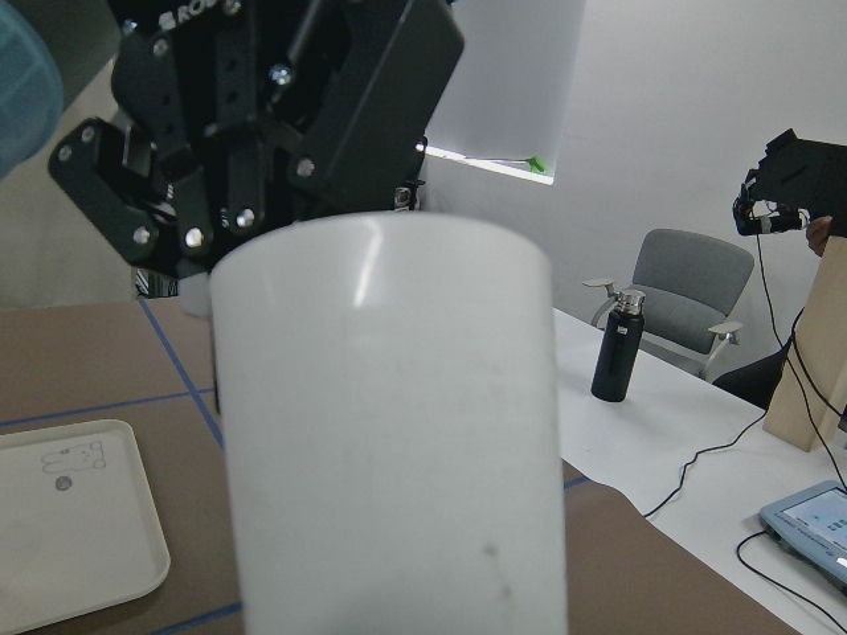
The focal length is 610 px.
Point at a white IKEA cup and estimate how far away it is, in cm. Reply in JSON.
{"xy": [384, 340], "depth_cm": 11.8}
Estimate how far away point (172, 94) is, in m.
0.18
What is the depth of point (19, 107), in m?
0.23
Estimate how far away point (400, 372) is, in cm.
11.8
